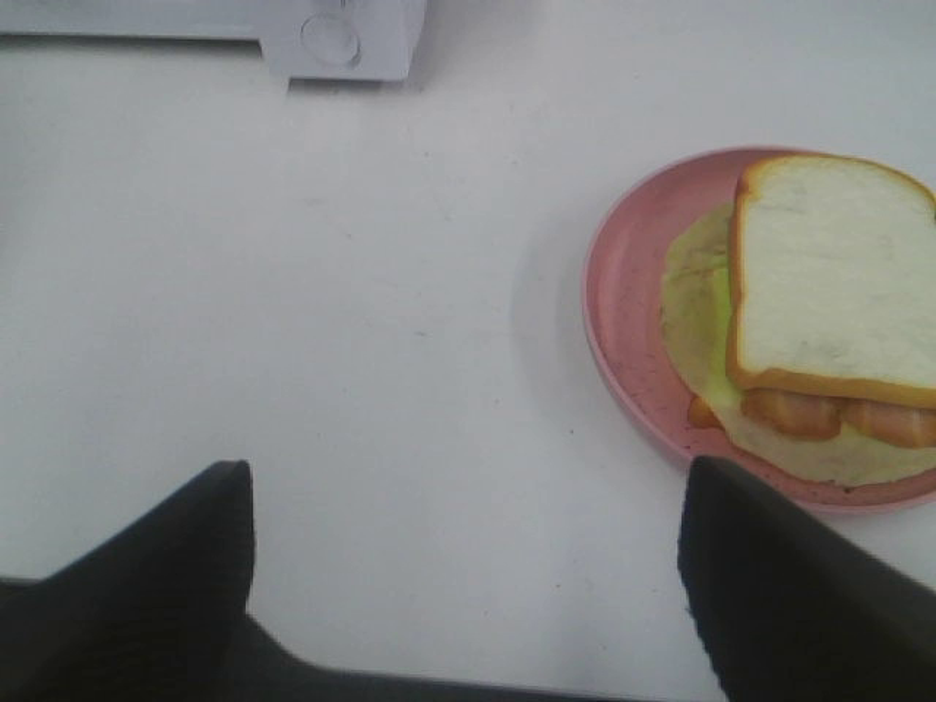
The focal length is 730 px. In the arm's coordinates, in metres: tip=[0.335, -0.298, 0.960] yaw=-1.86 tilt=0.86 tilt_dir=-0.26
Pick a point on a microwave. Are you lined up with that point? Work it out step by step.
Microwave: pixel (340, 40)
Spot straight below the gripper: (473, 643)
Offset right in the image ≈ -0.079 m
Offset up in the image ≈ 0.340 m
Image right, in the arm's axes = (cos(yaw), sin(yaw)) = (cos(-1.86), sin(-1.86)) = (-0.285, -0.958)
Image up, in the arm's axes = (-sin(yaw), cos(yaw)) = (0.958, -0.285)
Move = offset right * image right + offset up * image up = -0.079 * (-0.285, -0.958) + 0.340 * (0.958, -0.285) = (0.348, -0.021) m
Goal = tip + move = (0.335, -0.298) + (0.348, -0.021) = (0.683, -0.319) m
Length of the move = sqrt(0.348^2 + (-0.021)^2) = 0.349 m
Lined up (within 0.02 m)? 0.349 >= 0.02, so no
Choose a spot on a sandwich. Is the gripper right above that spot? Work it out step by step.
Sandwich: pixel (797, 310)
Spot straight below the gripper: (473, 643)
Offset right in the image ≈ 0.150 m
Offset up in the image ≈ 0.135 m
Image right, in the arm's axes = (cos(yaw), sin(yaw)) = (cos(-1.86), sin(-1.86)) = (-0.285, -0.958)
Image up, in the arm's axes = (-sin(yaw), cos(yaw)) = (0.958, -0.285)
Move = offset right * image right + offset up * image up = 0.150 * (-0.285, -0.958) + 0.135 * (0.958, -0.285) = (0.087, -0.182) m
Goal = tip + move = (0.335, -0.298) + (0.087, -0.182) = (0.422, -0.480) m
Length of the move = sqrt(0.087^2 + (-0.182)^2) = 0.202 m
Lined up (within 0.02 m)? 0.202 >= 0.02, so no
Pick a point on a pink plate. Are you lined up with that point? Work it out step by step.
Pink plate: pixel (654, 212)
Spot straight below the gripper: (473, 643)
Offset right in the image ≈ 0.107 m
Offset up in the image ≈ 0.227 m
Image right, in the arm's axes = (cos(yaw), sin(yaw)) = (cos(-1.86), sin(-1.86)) = (-0.285, -0.958)
Image up, in the arm's axes = (-sin(yaw), cos(yaw)) = (0.958, -0.285)
Move = offset right * image right + offset up * image up = 0.107 * (-0.285, -0.958) + 0.227 * (0.958, -0.285) = (0.187, -0.167) m
Goal = tip + move = (0.335, -0.298) + (0.187, -0.167) = (0.522, -0.465) m
Length of the move = sqrt(0.187^2 + (-0.167)^2) = 0.251 m
Lined up (within 0.02 m)? 0.251 >= 0.02, so no
